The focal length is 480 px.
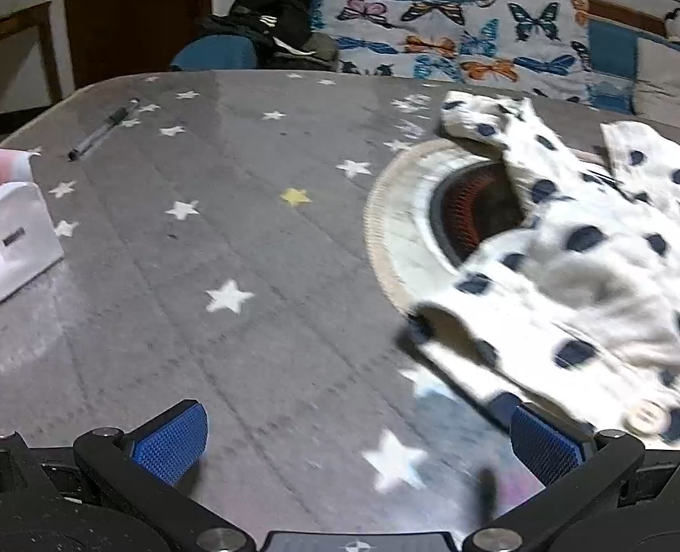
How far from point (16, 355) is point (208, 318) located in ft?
0.34

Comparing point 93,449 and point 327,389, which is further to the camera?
point 327,389

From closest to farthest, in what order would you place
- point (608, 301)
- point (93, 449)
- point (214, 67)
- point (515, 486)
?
point (93, 449) < point (515, 486) < point (608, 301) < point (214, 67)

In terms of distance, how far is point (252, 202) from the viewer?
1.034 feet

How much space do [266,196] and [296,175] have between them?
3.7 centimetres

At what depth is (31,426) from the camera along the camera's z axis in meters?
0.17

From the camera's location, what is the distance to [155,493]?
7.1 cm

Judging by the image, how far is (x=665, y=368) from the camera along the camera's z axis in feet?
0.52

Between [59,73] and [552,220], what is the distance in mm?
2422

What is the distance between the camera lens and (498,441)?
16.7 cm

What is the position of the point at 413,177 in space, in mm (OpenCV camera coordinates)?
(53, -73, 340)

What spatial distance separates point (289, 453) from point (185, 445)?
2.33 inches

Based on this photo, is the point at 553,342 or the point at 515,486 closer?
the point at 515,486

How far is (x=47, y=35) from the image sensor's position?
171.6 cm

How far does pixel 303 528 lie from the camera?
0.469 ft

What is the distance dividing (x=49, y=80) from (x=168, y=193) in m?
2.22

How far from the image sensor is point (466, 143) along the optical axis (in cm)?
39.0

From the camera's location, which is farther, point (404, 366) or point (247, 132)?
point (247, 132)

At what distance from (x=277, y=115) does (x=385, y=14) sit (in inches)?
54.24

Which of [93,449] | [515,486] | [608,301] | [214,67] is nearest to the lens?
[93,449]

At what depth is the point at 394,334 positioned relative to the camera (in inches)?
8.52

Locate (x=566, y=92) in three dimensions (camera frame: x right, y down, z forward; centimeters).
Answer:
(86.3, -71.5, 157.2)

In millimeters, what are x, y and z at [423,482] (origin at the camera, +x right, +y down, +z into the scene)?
(29, 74, 157)
